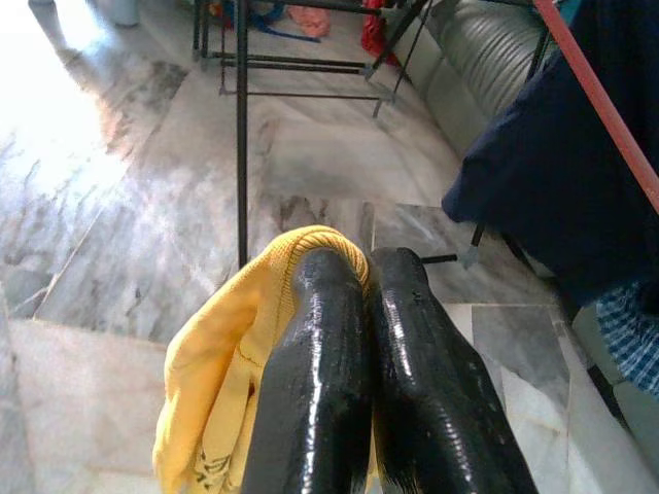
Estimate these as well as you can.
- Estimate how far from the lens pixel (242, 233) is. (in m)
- 0.751 meters
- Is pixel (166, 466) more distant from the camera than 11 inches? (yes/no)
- no
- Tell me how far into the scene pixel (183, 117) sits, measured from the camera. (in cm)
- 107.9 centimeters
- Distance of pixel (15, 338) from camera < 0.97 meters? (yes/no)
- yes
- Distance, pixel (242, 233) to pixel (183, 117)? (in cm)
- 50.5 centimeters
